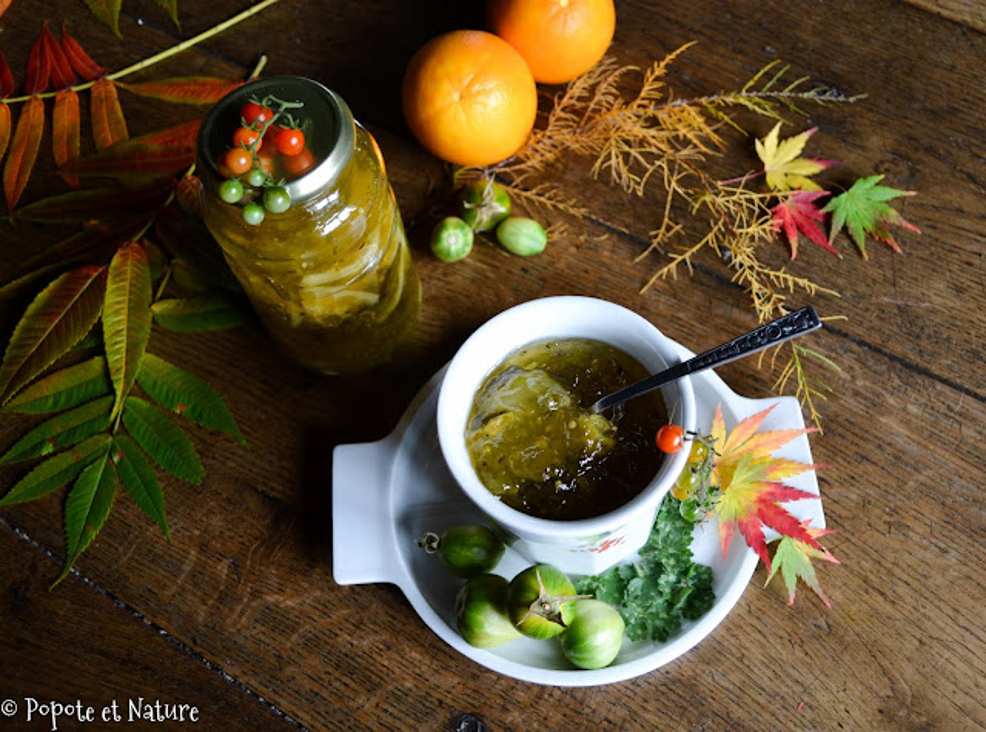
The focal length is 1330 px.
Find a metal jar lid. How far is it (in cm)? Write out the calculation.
Position in the image: (311, 117)
Edge pixels: (199, 130), (355, 133)
Size in the image = sqrt((355 - 199)**2 + (133 - 130)**2) = 156 px
True size ~ 6.5 cm
Distance from the camera = focal length * true size / size in the image = 1330 * 6.5 / 156 = 55.4 cm
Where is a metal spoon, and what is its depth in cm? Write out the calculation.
Position in the image: (721, 355)
Edge pixels: (589, 410), (817, 315)
Size in the image = sqrt((817 - 589)**2 + (410 - 315)**2) = 247 px
True size ~ 9.9 cm
Distance from the camera = focal length * true size / size in the image = 1330 * 9.9 / 247 = 53.3 cm
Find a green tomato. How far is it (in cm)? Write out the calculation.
Position in the image: (466, 549)
Edge pixels: (418, 543), (503, 554)
Size in the image = sqrt((503 - 418)**2 + (554 - 543)**2) = 86 px
True size ~ 3.9 cm
Distance from the camera = focal length * true size / size in the image = 1330 * 3.9 / 86 = 60.3 cm
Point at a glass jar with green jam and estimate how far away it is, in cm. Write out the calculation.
Position in the image: (318, 235)
Edge pixels: (253, 83), (367, 367)
Size in the image = sqrt((367 - 253)**2 + (367 - 83)**2) = 306 px
True size ~ 13.6 cm
Distance from the camera = focal length * true size / size in the image = 1330 * 13.6 / 306 = 59.1 cm
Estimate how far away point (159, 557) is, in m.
0.670
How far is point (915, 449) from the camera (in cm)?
66.3
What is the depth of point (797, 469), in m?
0.612
